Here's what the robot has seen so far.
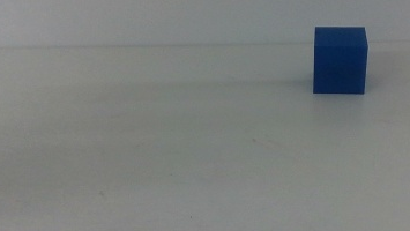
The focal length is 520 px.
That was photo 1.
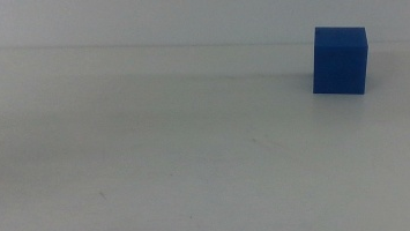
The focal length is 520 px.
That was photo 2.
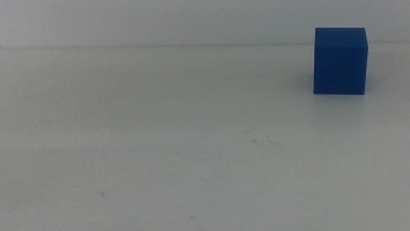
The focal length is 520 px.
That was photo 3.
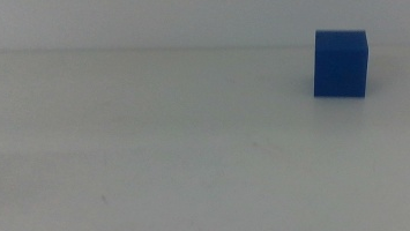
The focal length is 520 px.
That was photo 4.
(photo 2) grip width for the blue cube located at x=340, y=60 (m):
0.049
